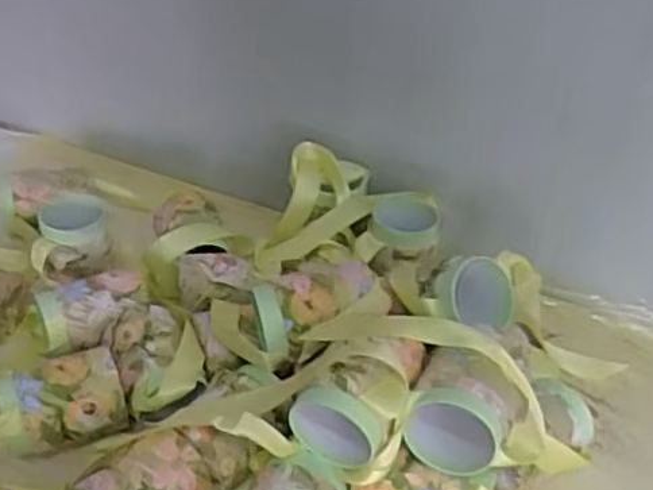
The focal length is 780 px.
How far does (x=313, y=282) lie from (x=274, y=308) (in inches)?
1.51

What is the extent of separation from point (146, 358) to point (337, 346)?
17.0cm

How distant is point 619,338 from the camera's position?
81.9cm

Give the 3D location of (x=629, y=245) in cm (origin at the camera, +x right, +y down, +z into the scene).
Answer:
(32.1, 0.2, 86.3)

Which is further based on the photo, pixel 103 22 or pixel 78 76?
pixel 78 76

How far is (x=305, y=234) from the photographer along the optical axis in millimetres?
774

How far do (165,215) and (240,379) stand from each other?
24.7cm

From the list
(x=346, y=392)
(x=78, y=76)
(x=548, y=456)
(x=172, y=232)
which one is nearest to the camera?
(x=346, y=392)

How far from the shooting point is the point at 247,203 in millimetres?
956

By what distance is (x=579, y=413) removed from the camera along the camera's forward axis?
0.631 meters

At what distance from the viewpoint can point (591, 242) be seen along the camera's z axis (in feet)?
2.913

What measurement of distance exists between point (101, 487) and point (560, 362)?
0.455 m

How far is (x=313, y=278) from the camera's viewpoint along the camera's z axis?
63.4cm

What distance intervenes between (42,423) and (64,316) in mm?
116

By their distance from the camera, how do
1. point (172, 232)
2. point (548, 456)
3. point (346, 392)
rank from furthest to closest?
1. point (172, 232)
2. point (548, 456)
3. point (346, 392)

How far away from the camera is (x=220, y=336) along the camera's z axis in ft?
2.132

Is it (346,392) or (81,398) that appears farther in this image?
(81,398)

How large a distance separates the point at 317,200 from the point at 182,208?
0.140 meters

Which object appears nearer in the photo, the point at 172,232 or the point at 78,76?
the point at 172,232

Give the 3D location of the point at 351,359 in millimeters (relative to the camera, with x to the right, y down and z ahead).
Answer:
(17, 82, 550)

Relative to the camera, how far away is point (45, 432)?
0.599 metres

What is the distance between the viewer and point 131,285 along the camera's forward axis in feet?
2.324

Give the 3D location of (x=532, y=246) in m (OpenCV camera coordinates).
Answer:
(0.233, 0.003, 0.914)
